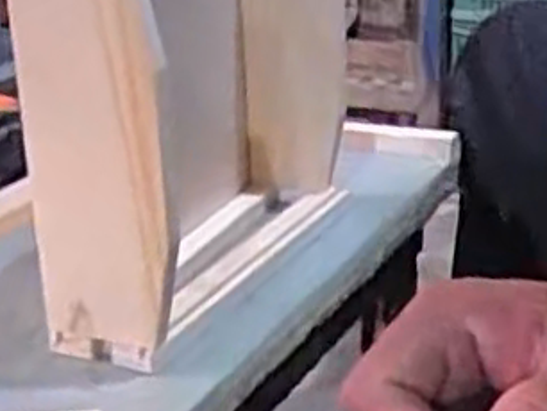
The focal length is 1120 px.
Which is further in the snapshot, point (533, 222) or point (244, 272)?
point (533, 222)

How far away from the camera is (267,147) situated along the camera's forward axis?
71.2 centimetres

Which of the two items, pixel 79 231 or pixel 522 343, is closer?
pixel 522 343

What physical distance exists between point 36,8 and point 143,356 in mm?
165

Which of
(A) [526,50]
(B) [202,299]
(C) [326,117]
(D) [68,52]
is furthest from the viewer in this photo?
(A) [526,50]

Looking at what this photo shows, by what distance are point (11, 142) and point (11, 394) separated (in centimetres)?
26.9

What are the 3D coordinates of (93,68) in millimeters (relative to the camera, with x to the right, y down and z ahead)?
(-76, -58, 477)

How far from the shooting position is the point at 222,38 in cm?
68.1

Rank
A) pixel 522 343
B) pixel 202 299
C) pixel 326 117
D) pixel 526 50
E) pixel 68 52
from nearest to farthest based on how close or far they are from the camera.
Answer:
pixel 522 343
pixel 68 52
pixel 202 299
pixel 326 117
pixel 526 50

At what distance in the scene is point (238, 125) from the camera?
2.313 ft

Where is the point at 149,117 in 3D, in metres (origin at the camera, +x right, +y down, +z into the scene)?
(-0.053, -0.038, 0.481)

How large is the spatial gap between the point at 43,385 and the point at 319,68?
26.5cm

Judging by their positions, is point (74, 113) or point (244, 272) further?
point (244, 272)

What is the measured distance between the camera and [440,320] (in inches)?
13.80

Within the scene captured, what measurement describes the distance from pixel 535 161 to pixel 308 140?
0.520ft

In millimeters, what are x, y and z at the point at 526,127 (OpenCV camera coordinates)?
(168, -52, 754)

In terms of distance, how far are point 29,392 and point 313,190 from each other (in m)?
0.26

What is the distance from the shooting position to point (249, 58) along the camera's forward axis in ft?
2.27

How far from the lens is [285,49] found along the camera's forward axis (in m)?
0.69

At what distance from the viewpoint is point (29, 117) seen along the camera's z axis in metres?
0.50

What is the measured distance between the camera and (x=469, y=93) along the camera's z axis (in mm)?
799

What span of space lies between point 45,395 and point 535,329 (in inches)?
9.94

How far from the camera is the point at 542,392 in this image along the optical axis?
0.33 meters
